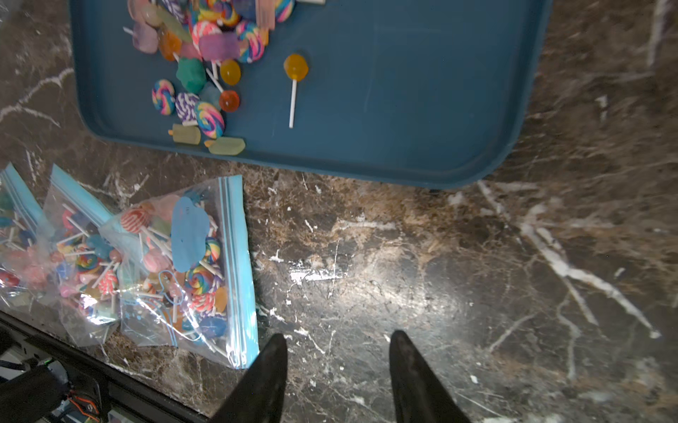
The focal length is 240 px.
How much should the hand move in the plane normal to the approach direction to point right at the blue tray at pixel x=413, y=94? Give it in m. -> In the gripper's own frame, pointing the fingers straight at the blue tray at pixel x=413, y=94 calls for a shift of 0.044 metres right and 0.082 metres up.
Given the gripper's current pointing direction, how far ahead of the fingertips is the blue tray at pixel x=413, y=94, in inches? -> Around 3.6 inches forward.
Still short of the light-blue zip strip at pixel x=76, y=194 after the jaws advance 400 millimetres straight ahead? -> No.
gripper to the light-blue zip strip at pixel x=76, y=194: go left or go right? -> It's left for the light-blue zip strip at pixel x=76, y=194.
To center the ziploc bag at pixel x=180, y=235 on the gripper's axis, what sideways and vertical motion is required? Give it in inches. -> The alignment correction needed for the ziploc bag at pixel x=180, y=235 in the gripper's frame is 5.4 inches left and 0.9 inches down.
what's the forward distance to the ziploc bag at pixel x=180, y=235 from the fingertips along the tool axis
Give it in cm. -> Estimated 11.1 centimetres.
